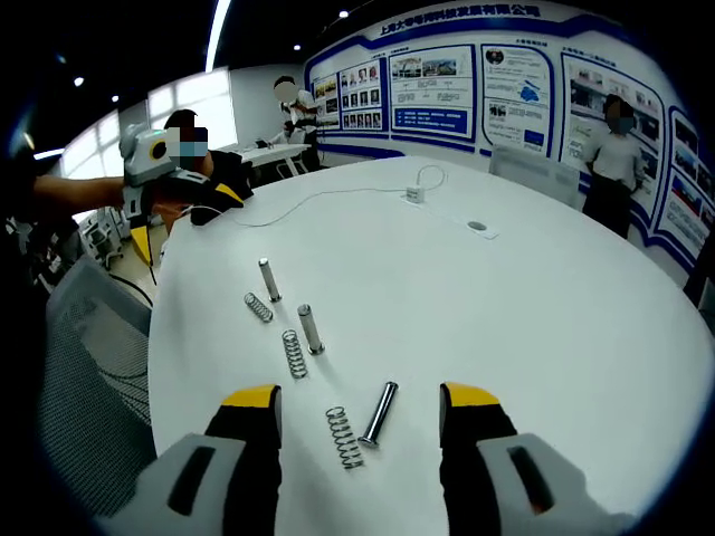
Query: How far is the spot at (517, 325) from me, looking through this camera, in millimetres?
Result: 227 mm
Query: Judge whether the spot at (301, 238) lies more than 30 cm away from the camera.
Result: Yes
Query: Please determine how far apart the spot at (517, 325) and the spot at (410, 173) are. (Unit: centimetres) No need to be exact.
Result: 70 cm
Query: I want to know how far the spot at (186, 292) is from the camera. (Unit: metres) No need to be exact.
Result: 0.31 m
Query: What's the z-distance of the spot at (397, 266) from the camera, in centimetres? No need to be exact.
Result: 33 cm
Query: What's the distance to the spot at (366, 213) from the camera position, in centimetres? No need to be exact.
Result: 48 cm
